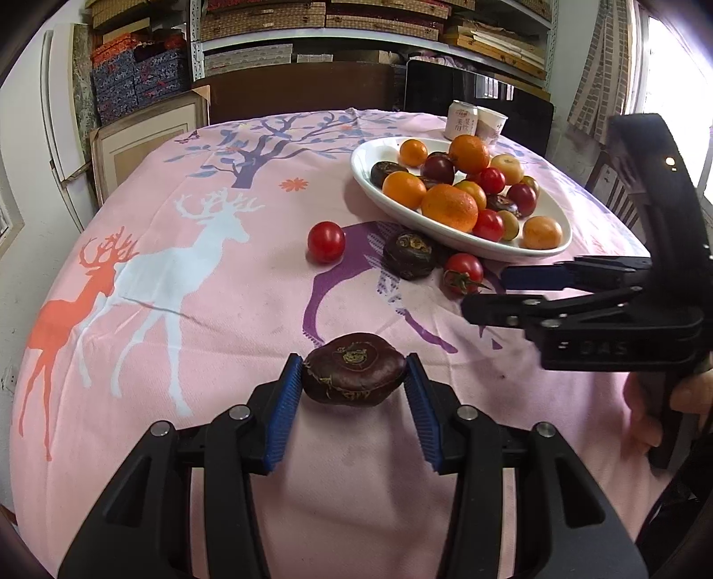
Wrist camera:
Sweeping upward from the bottom border of the picture, would the paper cup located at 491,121 be reached after the tomato located at 325,240? Answer: yes
If detections are sorted by top-left-origin y in descending order, which comes first, the tomato located at 325,240 or the dark chestnut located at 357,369? Answer: the dark chestnut
If an object sitting exactly at the photo's centre swapped places with the paper cup, which way would that object move, left or right? Answer: right
Plotting raw top-origin pixel (x, y) centers on a standard y-up chart, which point sits nearer the chart's top, the dark chestnut or the paper cup? Answer: the dark chestnut
Which direction, right or left in the image, do you nudge the tomato located at 325,240 to move it farther from the paper cup? Answer: left
